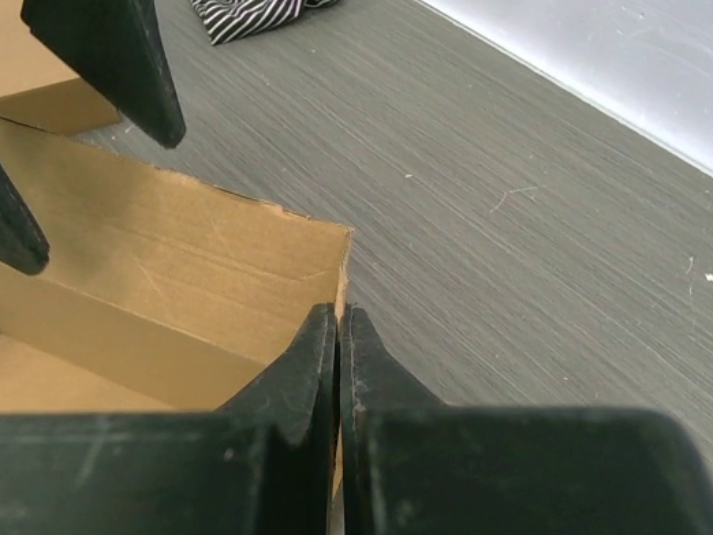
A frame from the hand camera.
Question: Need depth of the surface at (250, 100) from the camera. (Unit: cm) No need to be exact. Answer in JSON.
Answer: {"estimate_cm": 53}

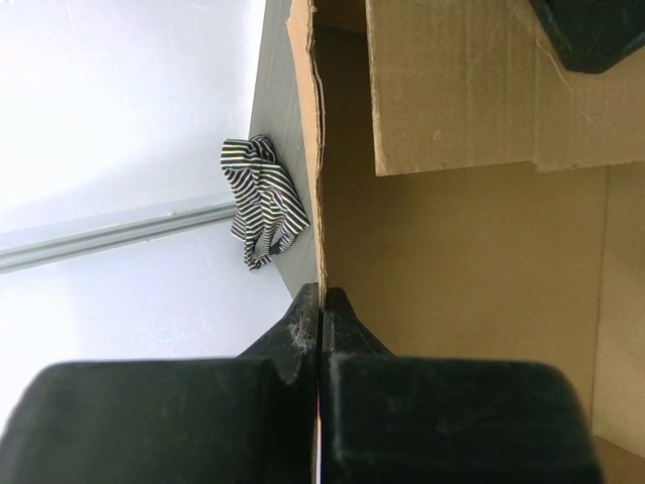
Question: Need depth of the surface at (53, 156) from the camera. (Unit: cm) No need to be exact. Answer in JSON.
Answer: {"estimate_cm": 59}

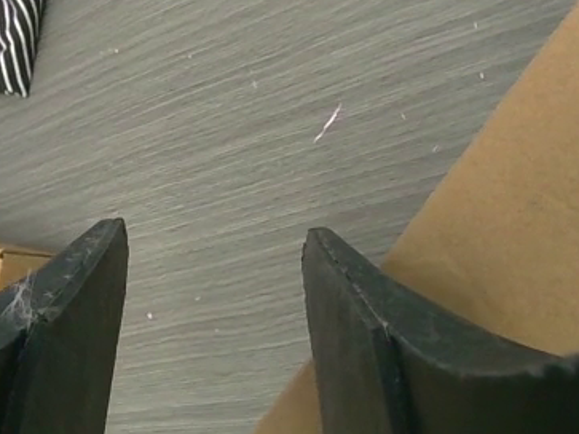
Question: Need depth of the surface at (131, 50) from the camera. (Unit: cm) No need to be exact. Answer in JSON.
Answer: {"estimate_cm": 42}

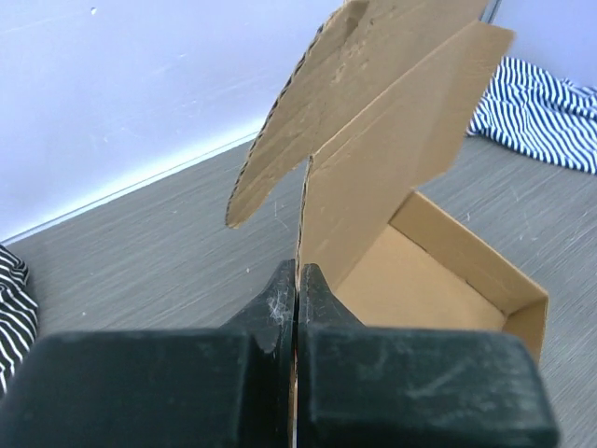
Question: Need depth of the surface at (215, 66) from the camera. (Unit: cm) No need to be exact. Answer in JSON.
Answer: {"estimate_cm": 50}

